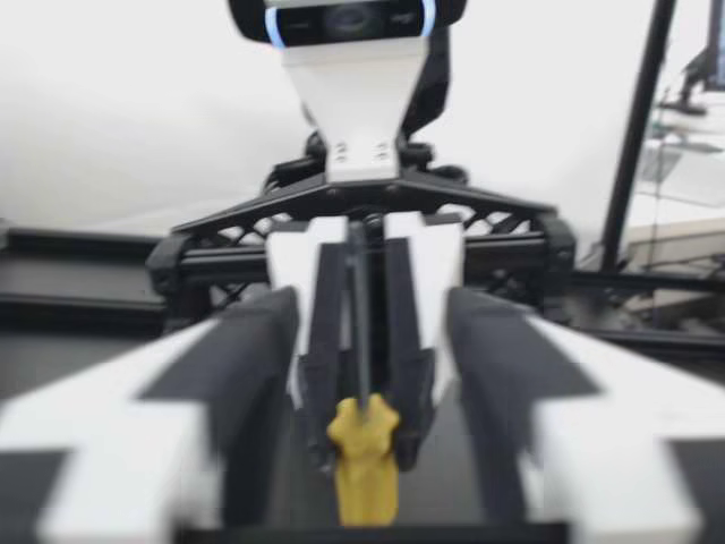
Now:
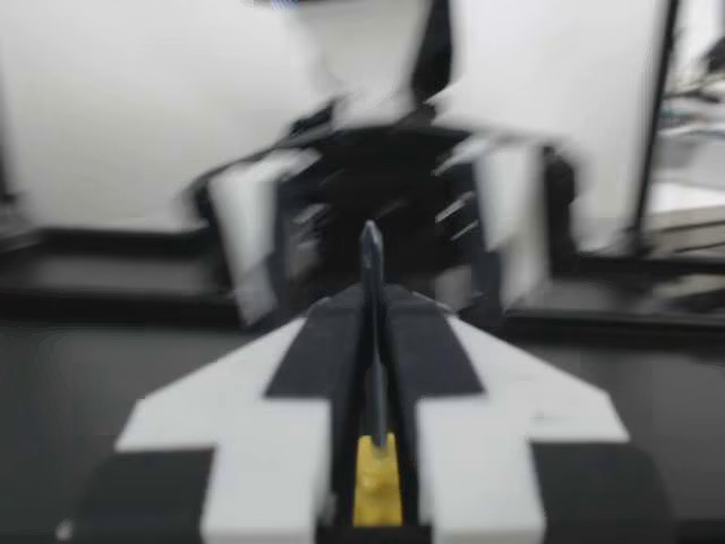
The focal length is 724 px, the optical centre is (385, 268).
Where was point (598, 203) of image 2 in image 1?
[573, 216]
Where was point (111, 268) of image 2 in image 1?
[80, 271]
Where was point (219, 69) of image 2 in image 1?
[195, 72]
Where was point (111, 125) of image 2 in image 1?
[84, 125]
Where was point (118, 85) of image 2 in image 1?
[91, 85]
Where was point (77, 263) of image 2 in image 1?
[45, 266]
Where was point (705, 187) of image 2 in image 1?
[680, 201]
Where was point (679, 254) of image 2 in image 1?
[651, 269]
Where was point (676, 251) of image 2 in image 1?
[648, 265]
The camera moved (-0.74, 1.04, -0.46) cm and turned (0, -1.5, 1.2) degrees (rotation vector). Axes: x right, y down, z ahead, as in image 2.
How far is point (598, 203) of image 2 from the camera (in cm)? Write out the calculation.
Match in image 1: (573, 216)
Lens distortion: small
Corrected for the turn = (573, 216) rotated by (0, 1.5, -1.2) degrees = (592, 211)
Disparity in y = 211 - 203 = 8 px, too small to triangulate
Depth ≈ 87.3 cm
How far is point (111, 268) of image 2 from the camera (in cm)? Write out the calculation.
Match in image 1: (80, 271)
Lens distortion: small
Corrected for the turn = (80, 271) rotated by (0, 1.5, -1.2) degrees = (102, 277)
Disparity in x = 102 - 111 = -9 px, too small to triangulate
Depth ≈ 77.6 cm
